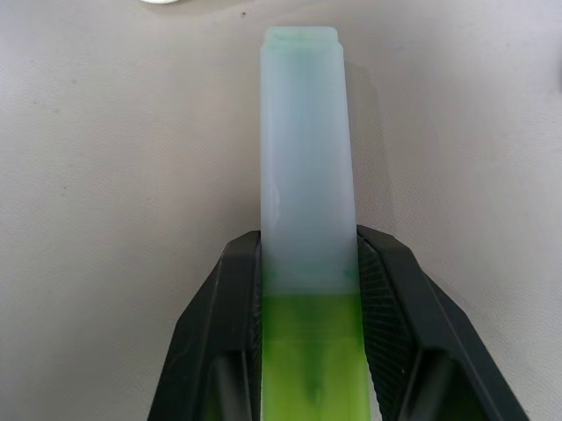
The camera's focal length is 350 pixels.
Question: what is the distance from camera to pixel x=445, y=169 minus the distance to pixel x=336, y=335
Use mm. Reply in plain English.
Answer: With pixel x=336, y=335 set to zero depth, pixel x=445, y=169 sits at 25 millimeters.

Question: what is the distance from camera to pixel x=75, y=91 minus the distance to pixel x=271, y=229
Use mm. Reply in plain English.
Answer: With pixel x=271, y=229 set to zero depth, pixel x=75, y=91 sits at 25 millimeters.

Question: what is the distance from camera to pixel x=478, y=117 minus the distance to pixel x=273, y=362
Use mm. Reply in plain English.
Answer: With pixel x=273, y=362 set to zero depth, pixel x=478, y=117 sits at 30 millimeters.

